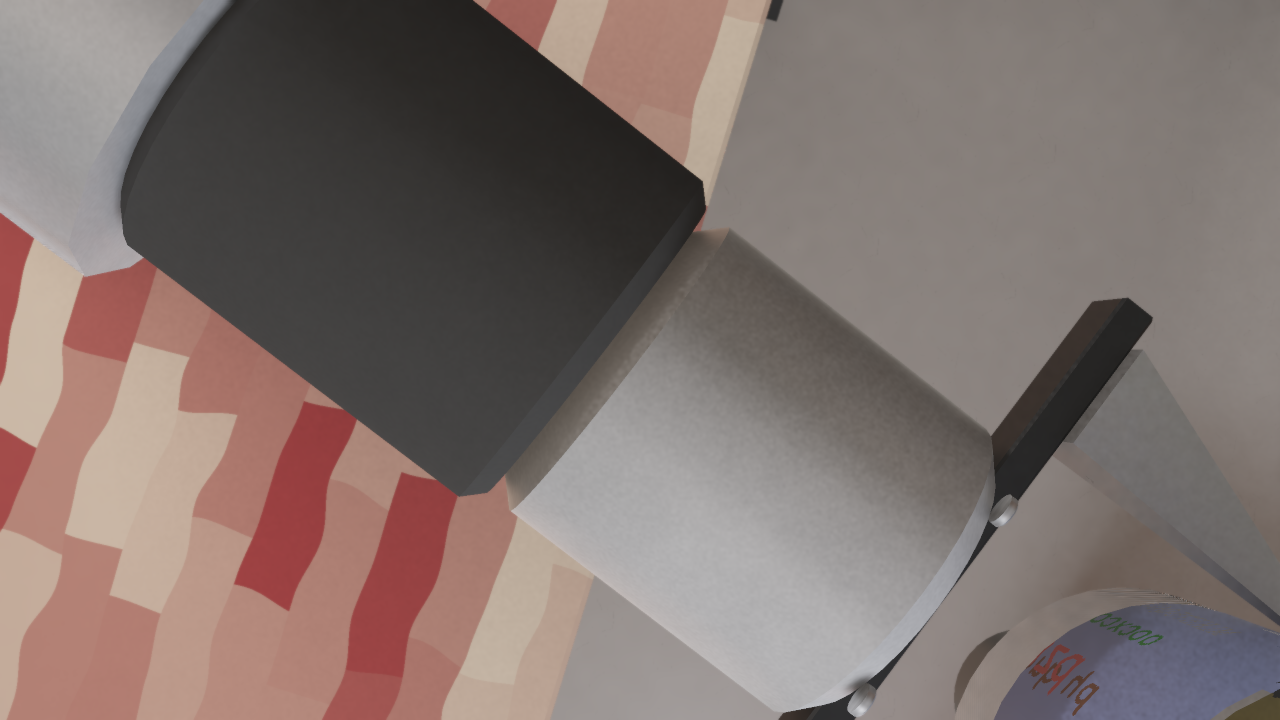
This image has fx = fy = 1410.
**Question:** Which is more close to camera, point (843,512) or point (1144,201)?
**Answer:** Point (843,512)

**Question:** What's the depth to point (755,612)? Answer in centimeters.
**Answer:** 19.7 centimeters

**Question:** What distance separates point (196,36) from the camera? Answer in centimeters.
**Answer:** 18.3 centimeters

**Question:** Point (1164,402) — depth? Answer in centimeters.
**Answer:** 21.6 centimeters

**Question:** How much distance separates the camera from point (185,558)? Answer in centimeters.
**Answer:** 55.5 centimeters

